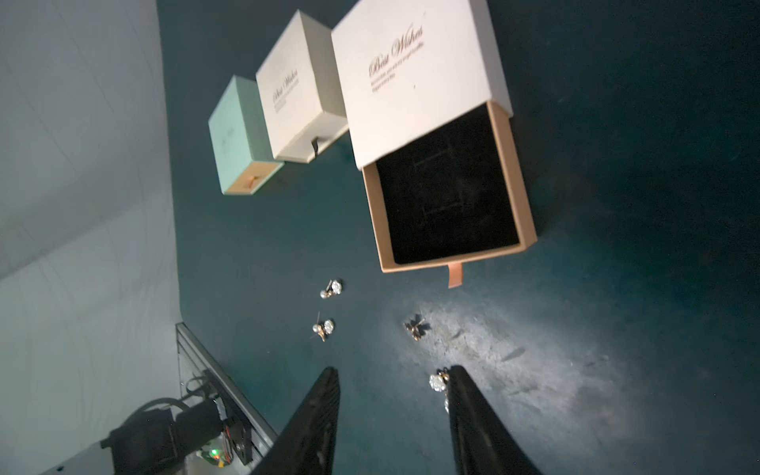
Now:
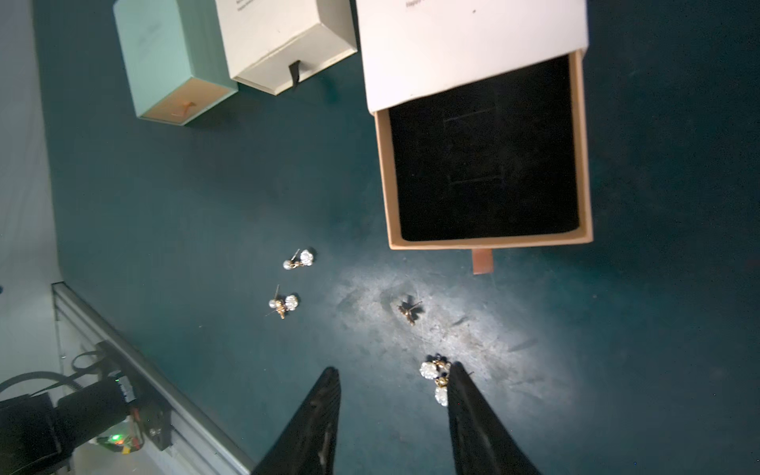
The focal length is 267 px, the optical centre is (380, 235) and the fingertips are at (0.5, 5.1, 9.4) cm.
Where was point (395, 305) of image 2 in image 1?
[405, 323]
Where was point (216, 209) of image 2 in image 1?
[274, 254]
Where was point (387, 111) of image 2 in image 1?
[374, 165]
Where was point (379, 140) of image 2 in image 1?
[367, 188]
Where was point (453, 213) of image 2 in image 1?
[430, 237]
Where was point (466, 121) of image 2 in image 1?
[430, 163]
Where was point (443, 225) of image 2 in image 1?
[424, 249]
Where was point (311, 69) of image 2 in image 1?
[329, 139]
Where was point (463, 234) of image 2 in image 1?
[439, 254]
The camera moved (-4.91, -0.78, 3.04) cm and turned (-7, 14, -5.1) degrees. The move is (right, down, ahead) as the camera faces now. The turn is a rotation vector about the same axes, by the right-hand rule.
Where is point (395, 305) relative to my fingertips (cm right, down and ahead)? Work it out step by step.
Same point in image 1: (405, 323)
Lens distortion: small
Without the rotation = (405, 323) rotated by (7, -14, 5.1) degrees = (333, 288)
Disparity in x = 333 - 395 = -62 px
Pixels from centre = 333 - 380 = -47 px
Depth = (focal length * move right - pixels from centre * move ahead) / disparity = (267 * (-4.91) - (-47) * 3.04) / (-62) = (-1310.97 - (-142.88)) / (-62) = -1168.09 / (-62) = 18.8 cm
Right of the camera: about 1.1 cm
Down from the camera: about 4.6 cm
Offset = (right, down, depth) - fingertips = (1.1, 4.6, 18.8) - (0.5, 5.1, 9.4) = (0.6, -0.5, 9.4) cm
Is that point where the fingertips would close? no
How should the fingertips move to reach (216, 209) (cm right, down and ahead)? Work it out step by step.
Same point in image 1: (274, 254)
Lens distortion: small
Without the rotation = (274, 254) rotated by (7, -14, 5.1) degrees = (188, 207)
Disparity in x = 188 - 216 = -28 px
Pixels from centre = 188 - 380 = -192 px
Depth = (focal length * move right - pixels from centre * move ahead) / disparity = (267 * (-4.91) - (-192) * 3.04) / (-28) = (-1310.97 - (-583.68)) / (-28) = -727.29 / (-28) = 26.0 cm
Right of the camera: about -16.1 cm
Down from the camera: about -2.4 cm
Offset = (right, down, depth) - fingertips = (-16.1, -2.4, 26.0) - (0.5, 5.1, 9.4) = (-16.6, -7.5, 16.6) cm
Is that point where the fingertips would close? no
